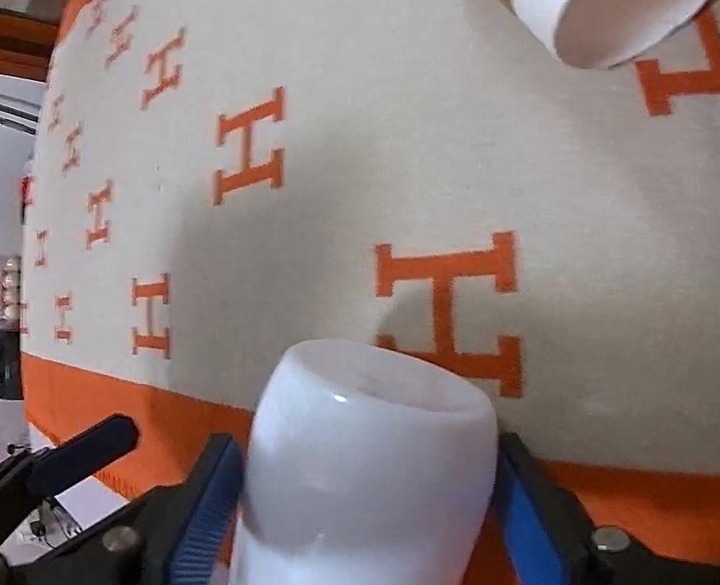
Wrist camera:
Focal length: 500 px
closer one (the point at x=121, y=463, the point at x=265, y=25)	the point at x=265, y=25
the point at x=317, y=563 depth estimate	9.1 cm
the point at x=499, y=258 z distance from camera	12.6 cm
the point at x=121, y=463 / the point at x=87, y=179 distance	21.0 cm
